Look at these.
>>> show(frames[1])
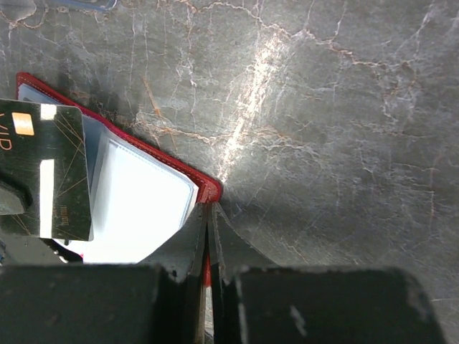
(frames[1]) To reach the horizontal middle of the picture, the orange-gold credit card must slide right.
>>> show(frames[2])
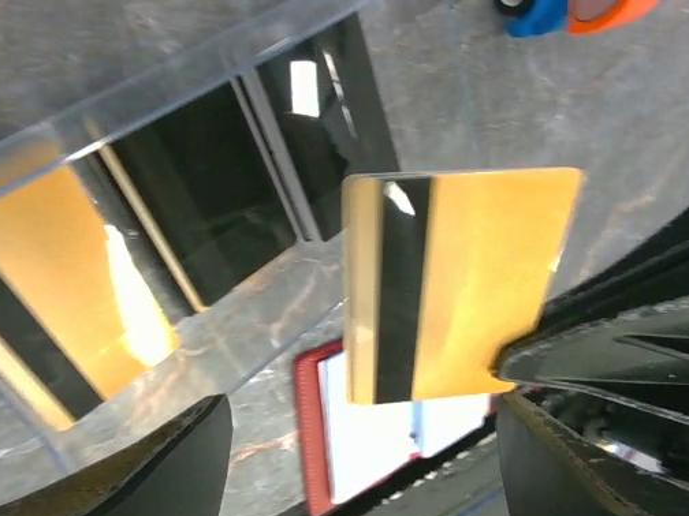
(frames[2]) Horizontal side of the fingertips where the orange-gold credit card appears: right
